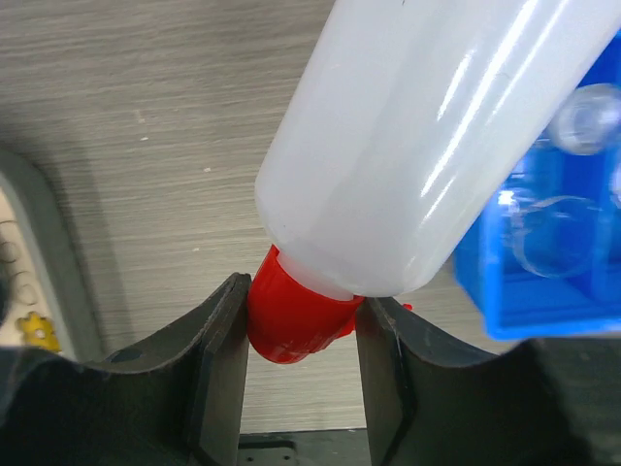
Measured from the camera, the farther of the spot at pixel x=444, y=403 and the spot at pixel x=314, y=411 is the spot at pixel x=314, y=411.
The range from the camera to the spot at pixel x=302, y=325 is 12.5 centimeters.
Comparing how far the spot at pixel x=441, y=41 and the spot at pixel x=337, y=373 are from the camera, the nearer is the spot at pixel x=441, y=41.
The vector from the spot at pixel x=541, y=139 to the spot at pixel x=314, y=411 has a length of 33.0 centimeters.
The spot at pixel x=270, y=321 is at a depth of 12.6 centimeters.
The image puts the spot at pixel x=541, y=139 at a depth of 29.6 centimeters.
